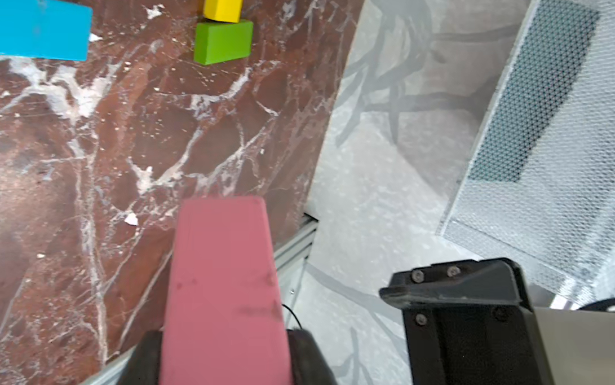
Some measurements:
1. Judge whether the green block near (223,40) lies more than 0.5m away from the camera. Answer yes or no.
No.
